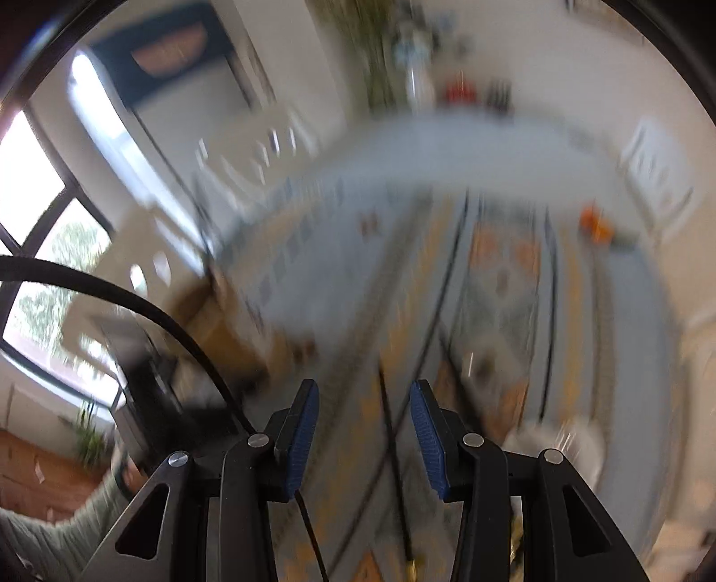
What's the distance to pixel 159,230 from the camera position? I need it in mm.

462 millimetres.

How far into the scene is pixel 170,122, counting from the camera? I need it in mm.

649 millimetres.

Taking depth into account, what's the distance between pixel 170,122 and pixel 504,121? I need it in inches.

44.5 inches.

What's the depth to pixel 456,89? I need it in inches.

22.3 inches.

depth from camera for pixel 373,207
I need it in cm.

42.3 centimetres.

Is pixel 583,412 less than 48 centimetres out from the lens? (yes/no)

Yes.

